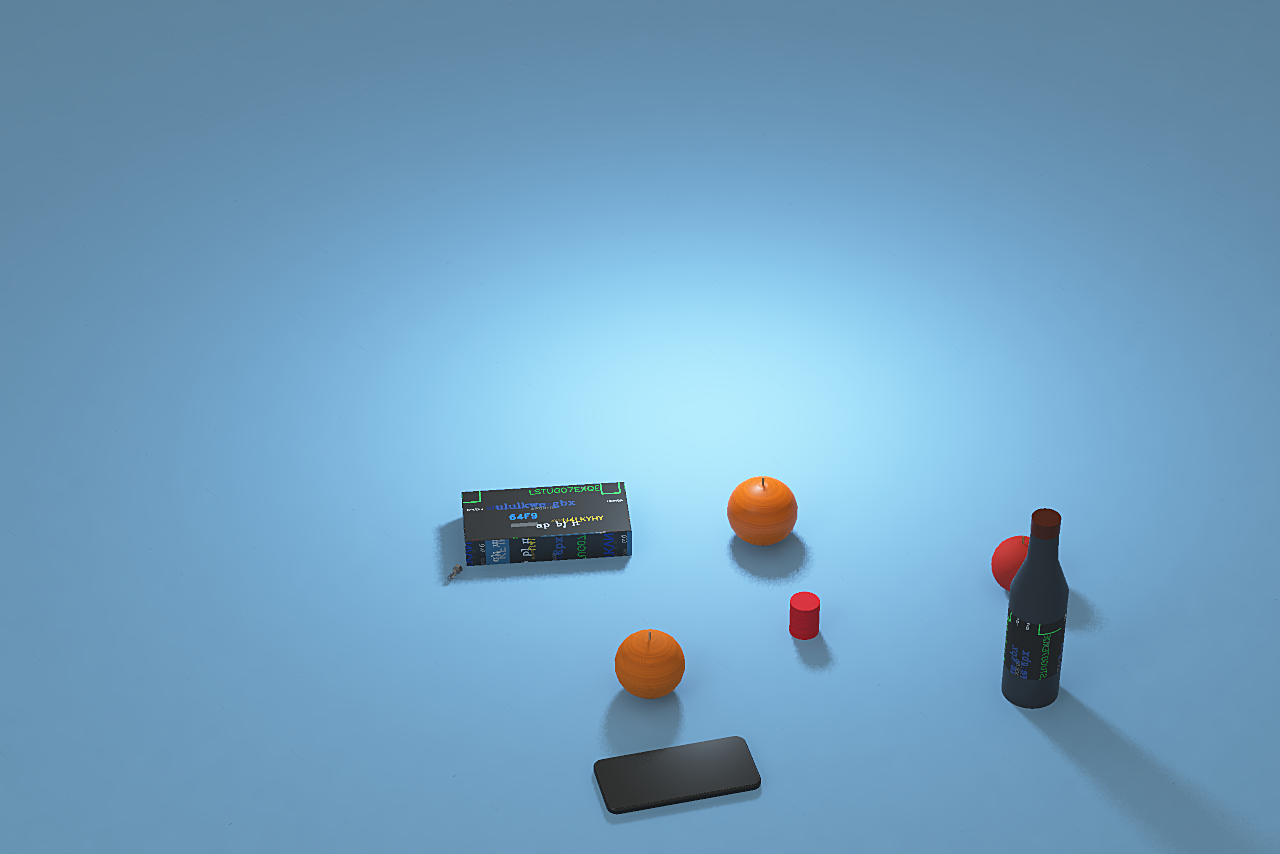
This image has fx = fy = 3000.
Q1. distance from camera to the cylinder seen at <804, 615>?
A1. 3.21 m

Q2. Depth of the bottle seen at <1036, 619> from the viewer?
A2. 3.07 m

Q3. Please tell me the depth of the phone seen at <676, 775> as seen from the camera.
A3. 3.05 m

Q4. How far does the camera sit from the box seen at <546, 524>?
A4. 3.34 m

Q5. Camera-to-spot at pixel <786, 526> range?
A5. 3.33 m

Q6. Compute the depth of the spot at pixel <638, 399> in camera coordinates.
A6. 3.59 m

